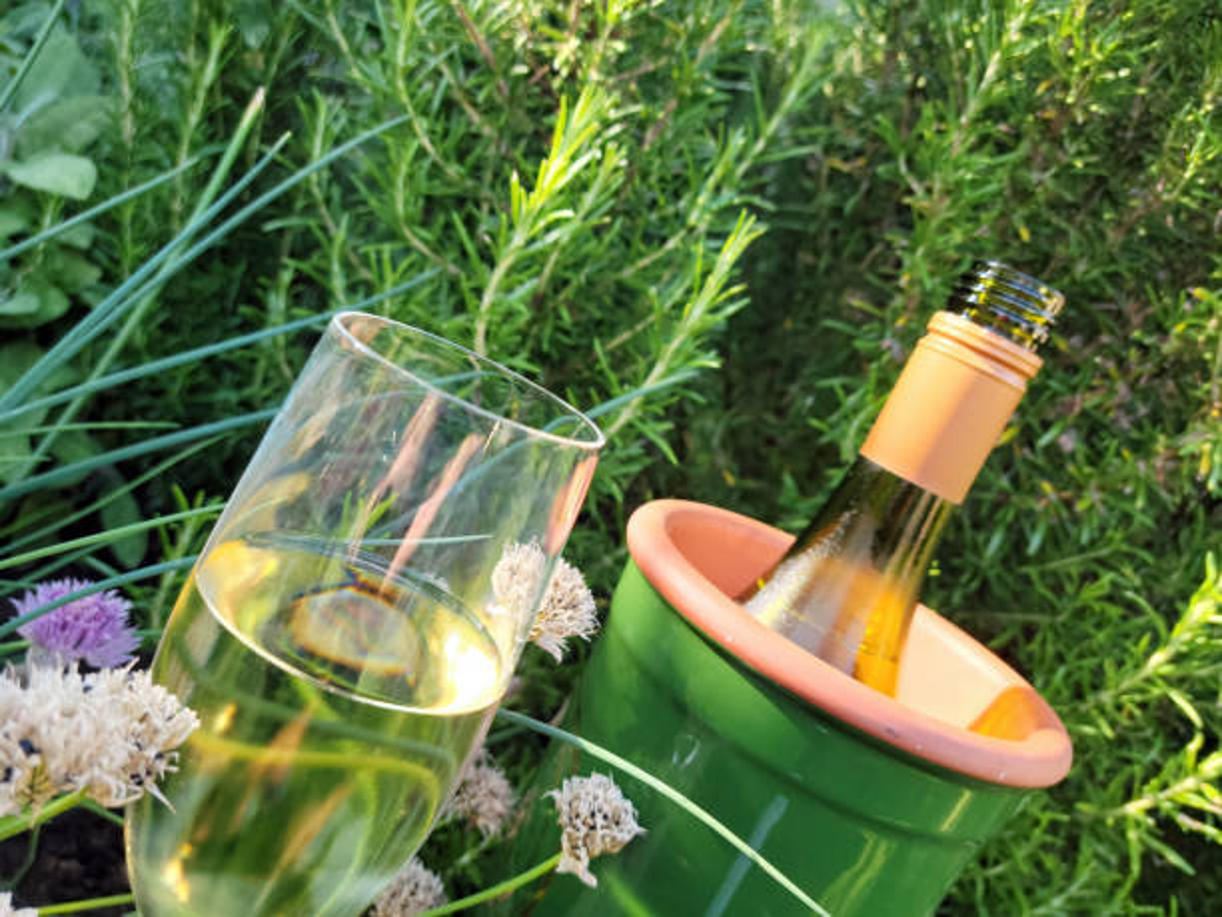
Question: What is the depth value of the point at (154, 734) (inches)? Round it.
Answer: ~12 in.

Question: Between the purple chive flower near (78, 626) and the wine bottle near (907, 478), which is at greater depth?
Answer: The wine bottle.

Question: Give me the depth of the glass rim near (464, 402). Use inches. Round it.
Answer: ~13 in.

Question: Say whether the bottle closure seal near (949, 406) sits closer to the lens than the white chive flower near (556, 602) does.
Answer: No.

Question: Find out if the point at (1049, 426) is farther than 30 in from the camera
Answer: No.

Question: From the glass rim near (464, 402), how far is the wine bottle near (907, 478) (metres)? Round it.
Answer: ~0.16 m.

